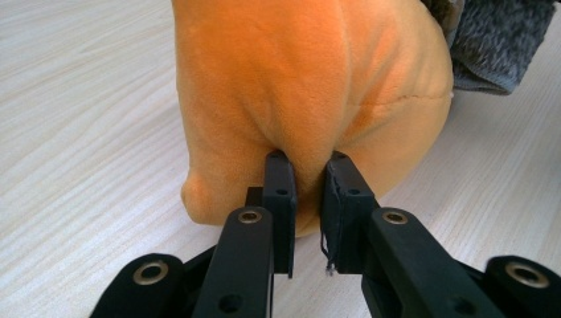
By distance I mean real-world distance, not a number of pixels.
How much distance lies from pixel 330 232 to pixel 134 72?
203mm

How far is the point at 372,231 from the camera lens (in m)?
0.070

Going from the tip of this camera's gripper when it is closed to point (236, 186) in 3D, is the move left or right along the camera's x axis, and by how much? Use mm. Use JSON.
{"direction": "left", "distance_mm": 26}

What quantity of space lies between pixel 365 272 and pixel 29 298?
6.09 inches

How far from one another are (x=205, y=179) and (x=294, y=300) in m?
0.077

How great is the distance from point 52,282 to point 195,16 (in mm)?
141

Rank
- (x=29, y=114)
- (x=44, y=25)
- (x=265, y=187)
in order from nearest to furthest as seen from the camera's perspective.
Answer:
(x=265, y=187)
(x=29, y=114)
(x=44, y=25)

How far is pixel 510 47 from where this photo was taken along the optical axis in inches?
5.83

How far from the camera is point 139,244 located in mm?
150

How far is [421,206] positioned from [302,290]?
0.290ft

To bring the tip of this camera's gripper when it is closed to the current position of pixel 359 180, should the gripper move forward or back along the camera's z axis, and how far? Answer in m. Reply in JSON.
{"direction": "back", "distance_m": 0.031}

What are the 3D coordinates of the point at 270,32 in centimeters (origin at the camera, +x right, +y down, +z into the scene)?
(-0.3, -4.3, 9.7)

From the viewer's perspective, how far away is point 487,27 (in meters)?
0.147

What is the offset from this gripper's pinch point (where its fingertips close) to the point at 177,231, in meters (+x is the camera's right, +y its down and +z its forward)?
(-0.065, 0.031, 0.041)

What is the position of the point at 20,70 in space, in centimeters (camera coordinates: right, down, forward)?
(-19.2, -6.5, 21.1)

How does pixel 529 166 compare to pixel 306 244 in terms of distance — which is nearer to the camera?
pixel 306 244

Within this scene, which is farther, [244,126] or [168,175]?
[168,175]

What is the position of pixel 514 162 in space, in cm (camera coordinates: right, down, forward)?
(16.1, 0.2, 19.6)

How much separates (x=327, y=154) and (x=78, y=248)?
0.138 metres

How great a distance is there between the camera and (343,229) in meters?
0.077

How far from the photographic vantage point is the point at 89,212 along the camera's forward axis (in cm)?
15.7

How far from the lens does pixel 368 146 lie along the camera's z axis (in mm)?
114

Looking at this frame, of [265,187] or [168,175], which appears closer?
[265,187]

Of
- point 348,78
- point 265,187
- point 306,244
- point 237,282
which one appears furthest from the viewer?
point 306,244

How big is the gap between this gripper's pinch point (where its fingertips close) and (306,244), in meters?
0.057

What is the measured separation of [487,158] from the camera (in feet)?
0.644

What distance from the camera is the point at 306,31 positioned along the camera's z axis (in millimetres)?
95
